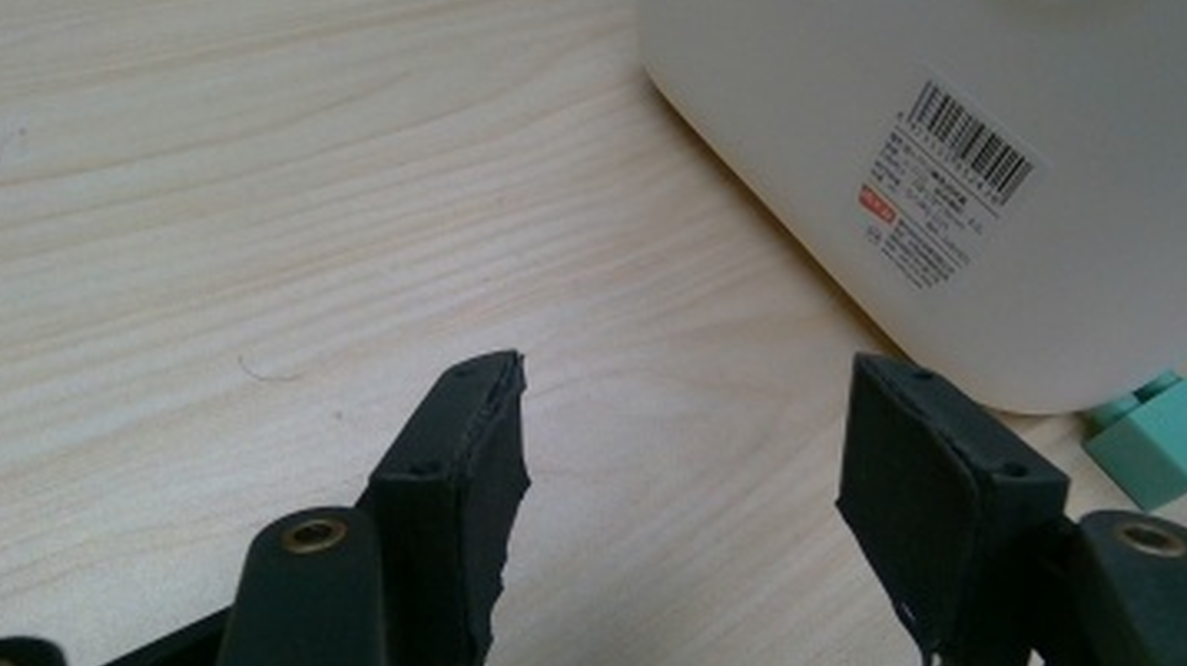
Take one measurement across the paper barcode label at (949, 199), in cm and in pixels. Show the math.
Real size ≈ 2.7 cm
Edges: (883, 149), (994, 234)
Apparent size = √((994 - 883)² + (234 - 149)²) = 140 px
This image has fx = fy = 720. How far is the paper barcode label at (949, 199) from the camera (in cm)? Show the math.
Distance = focal length · real size / apparent size = 720 · 2.7 / 140 = 13.9 cm
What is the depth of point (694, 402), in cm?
16.0
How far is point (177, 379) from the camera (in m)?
0.148
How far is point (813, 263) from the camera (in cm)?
18.8
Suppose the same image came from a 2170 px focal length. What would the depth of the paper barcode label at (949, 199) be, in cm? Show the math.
Distance = focal length · real size / apparent size = 2170 · 2.7 / 140 = 41.9 cm
